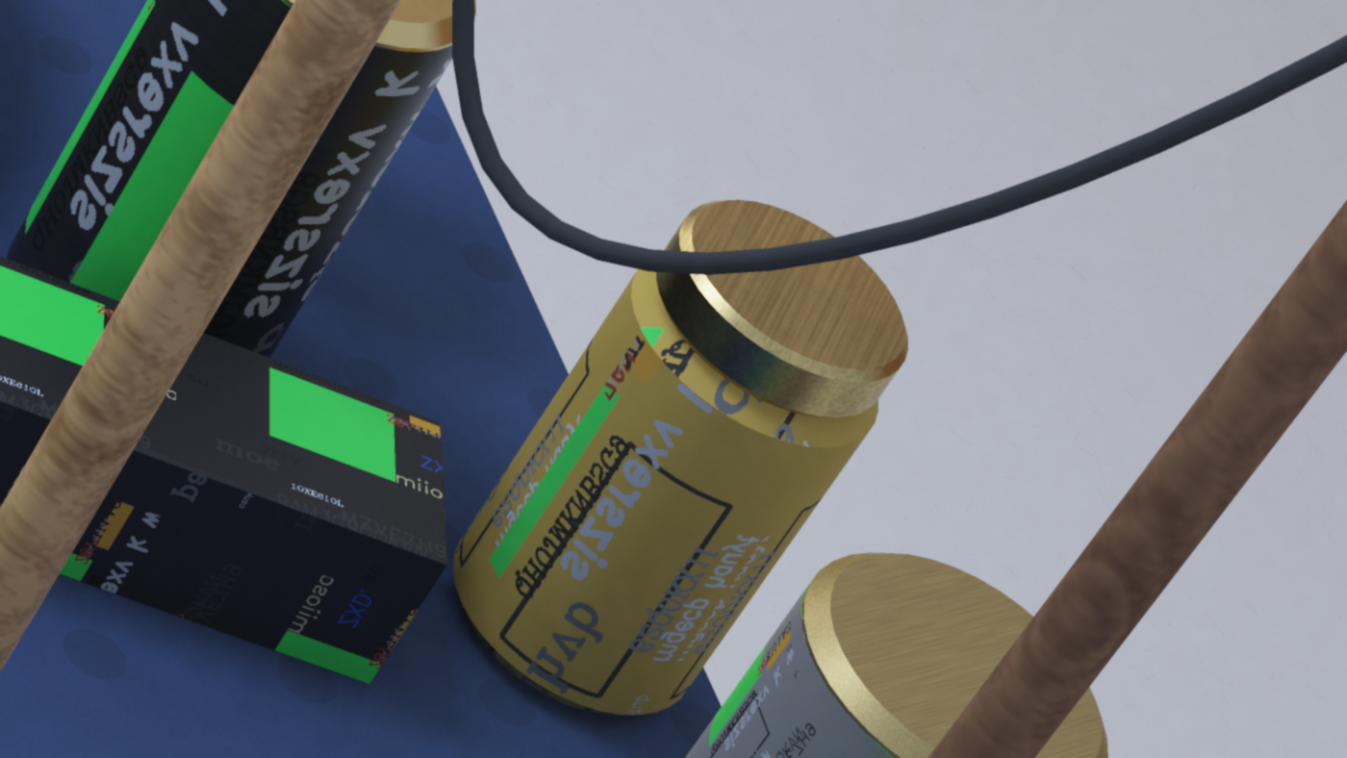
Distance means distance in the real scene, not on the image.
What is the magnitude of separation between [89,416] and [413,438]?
8.21 inches

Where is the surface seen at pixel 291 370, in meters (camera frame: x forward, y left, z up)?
(1.113, 0.087, 0.002)

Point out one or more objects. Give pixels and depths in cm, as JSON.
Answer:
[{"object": "jar", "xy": [677, 465], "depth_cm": 109.5}]

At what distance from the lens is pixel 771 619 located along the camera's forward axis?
235.3 centimetres

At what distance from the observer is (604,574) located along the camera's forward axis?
111.3 centimetres

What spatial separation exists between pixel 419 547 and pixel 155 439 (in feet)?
0.21

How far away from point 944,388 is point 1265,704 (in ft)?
0.79

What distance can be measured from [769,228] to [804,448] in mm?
54

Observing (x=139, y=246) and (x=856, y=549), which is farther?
(x=856, y=549)

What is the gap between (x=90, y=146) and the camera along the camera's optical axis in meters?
1.12

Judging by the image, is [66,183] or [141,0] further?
[141,0]

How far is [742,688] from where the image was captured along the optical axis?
40.88 inches

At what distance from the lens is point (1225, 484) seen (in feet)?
2.59

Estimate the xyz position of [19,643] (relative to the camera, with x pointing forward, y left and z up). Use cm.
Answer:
(106.0, 14.1, -5.7)

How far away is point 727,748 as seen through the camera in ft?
3.39

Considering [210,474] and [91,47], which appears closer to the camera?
[210,474]

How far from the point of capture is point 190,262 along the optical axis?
2.931 ft

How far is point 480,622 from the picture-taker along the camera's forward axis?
1.14m
